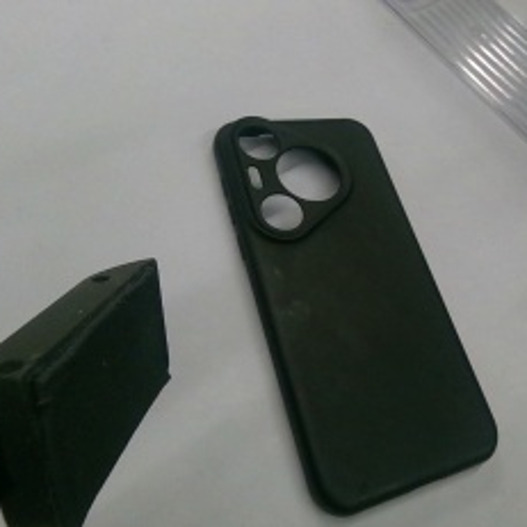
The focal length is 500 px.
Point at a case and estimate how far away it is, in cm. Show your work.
Location: (359, 309)
Edge pixels: (267, 120), (414, 486)
Span in pixels = sqrt((414 - 267)^2 + (486 - 120)^2) = 394 px
Real span ≈ 16.1 cm
Distance from the camera = focal length * real span / span in pixels = 500 * 16.1 / 394 = 20.4 cm
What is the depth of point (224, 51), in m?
0.249
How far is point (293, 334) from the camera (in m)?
0.181
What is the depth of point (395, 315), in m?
0.198
